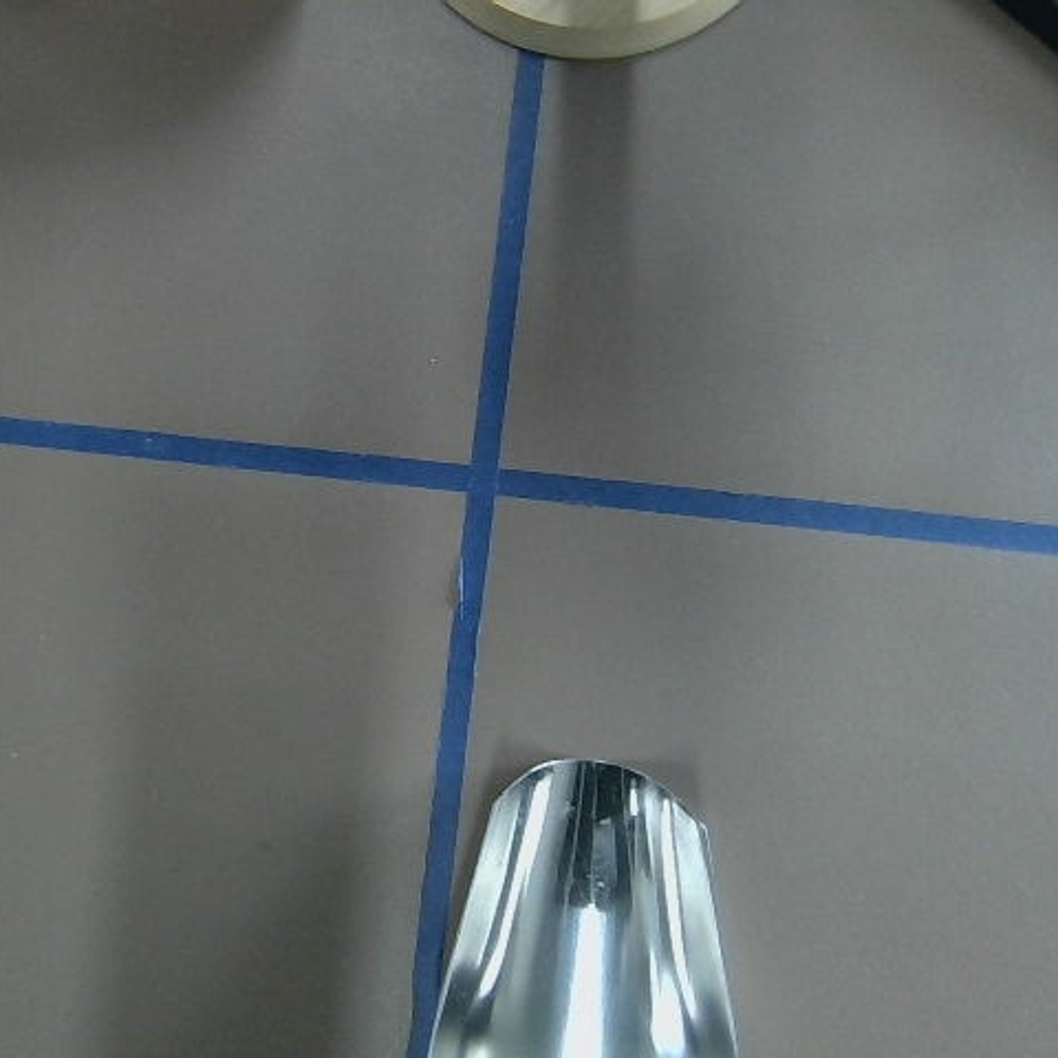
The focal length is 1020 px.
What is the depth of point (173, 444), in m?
0.37
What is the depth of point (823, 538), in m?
0.36
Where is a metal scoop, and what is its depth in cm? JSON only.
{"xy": [587, 957], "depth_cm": 33.6}
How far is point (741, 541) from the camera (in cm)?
36.0
